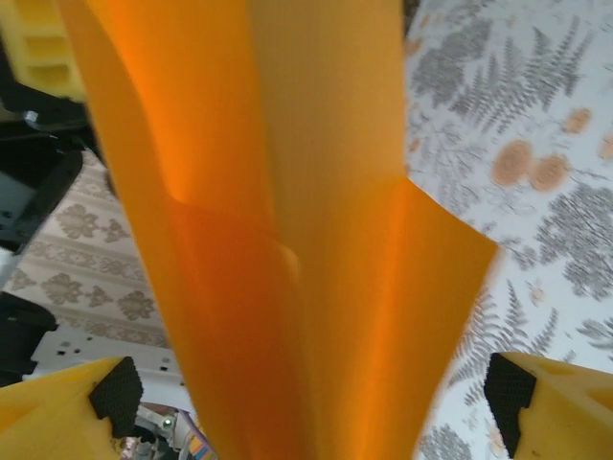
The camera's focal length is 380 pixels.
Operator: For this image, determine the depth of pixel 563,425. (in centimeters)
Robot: Somewhere near 6.7 centimeters.
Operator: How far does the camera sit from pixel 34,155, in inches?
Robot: Estimated at 8.6 inches.
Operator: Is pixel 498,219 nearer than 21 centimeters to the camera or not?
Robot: No
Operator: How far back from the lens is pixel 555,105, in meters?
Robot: The depth is 0.285 meters.
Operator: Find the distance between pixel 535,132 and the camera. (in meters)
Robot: Pixel 535,132 sits about 0.296 meters away.
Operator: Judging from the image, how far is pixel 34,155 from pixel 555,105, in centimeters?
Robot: 36.2 centimeters
